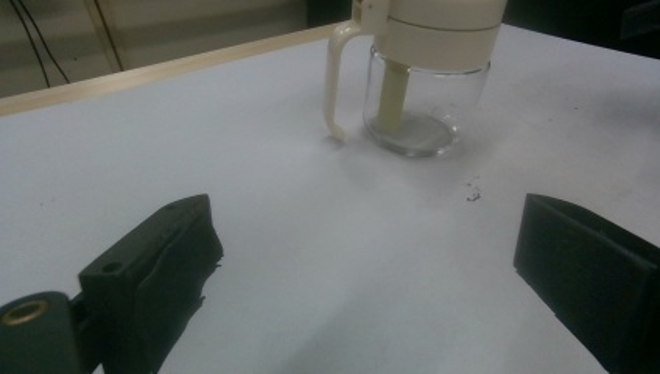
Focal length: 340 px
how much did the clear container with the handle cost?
can't tell its price from the photo.
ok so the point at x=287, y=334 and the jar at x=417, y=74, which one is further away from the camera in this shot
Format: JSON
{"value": "jar at x=417, y=74"}
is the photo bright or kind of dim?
kind of dim
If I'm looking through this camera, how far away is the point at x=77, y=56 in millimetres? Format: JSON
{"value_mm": 1138}
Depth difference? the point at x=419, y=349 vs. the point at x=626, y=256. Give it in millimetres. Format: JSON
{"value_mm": 88}
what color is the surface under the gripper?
white or pale grey
